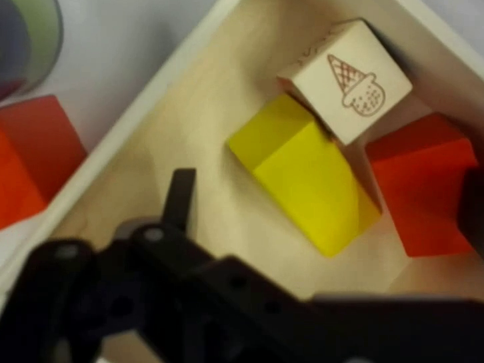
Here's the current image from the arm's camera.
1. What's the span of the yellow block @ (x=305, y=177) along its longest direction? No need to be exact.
About 55 mm.
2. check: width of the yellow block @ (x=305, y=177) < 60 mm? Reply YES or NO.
YES.
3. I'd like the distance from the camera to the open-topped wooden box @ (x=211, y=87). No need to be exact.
About 177 mm.
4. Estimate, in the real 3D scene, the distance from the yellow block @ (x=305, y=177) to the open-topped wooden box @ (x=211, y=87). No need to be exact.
About 47 mm.
